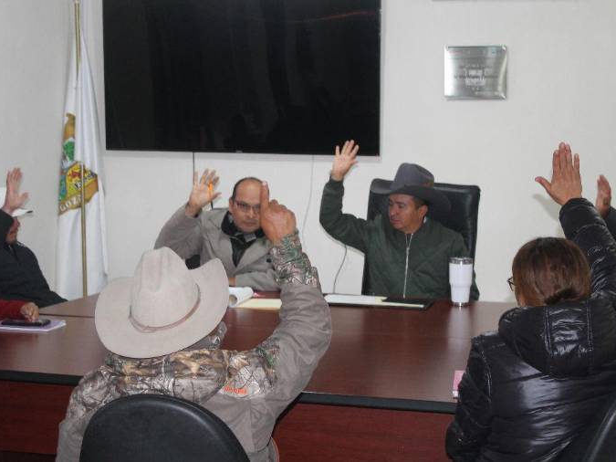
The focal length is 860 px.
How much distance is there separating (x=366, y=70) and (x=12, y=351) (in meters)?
3.11

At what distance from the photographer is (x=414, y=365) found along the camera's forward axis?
2.55m

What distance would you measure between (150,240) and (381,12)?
2.14 m

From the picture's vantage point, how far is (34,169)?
537cm

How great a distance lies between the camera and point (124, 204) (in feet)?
19.1

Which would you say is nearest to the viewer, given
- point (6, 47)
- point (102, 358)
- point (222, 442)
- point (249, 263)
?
point (222, 442)

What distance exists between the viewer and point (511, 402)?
1848 mm

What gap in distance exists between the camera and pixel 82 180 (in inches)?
214

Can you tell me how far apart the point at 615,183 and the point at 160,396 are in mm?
4105

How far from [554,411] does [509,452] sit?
149 millimetres

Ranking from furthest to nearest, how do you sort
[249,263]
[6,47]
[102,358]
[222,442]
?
[6,47], [249,263], [102,358], [222,442]

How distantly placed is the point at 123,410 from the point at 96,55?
181 inches

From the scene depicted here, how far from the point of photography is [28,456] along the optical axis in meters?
2.92

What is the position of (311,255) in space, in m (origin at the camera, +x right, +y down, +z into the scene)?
(0.02, 0.16, 5.51)

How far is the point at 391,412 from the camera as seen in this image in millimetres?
2462

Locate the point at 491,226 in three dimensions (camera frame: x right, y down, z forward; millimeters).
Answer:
(1109, -25, 5238)

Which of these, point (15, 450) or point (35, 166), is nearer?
point (15, 450)

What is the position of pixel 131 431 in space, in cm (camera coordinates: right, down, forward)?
(-32, 37, 156)

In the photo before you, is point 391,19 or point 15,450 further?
point 391,19

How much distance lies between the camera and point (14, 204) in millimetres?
2563

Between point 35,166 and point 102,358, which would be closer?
point 102,358

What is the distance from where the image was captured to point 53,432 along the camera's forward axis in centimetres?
268

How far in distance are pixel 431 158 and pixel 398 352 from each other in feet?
8.87
